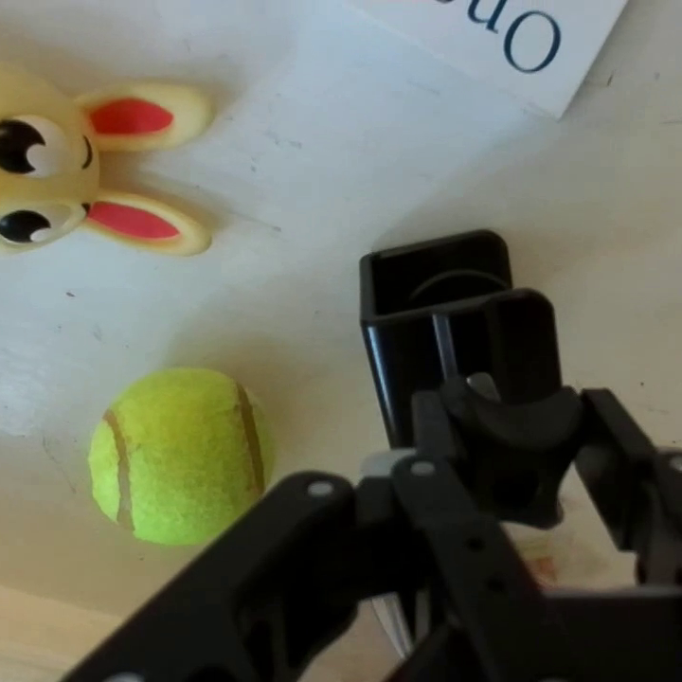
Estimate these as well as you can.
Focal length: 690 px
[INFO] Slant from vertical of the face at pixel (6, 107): 41 degrees
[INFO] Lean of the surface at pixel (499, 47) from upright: 88 degrees
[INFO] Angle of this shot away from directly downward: 21 degrees
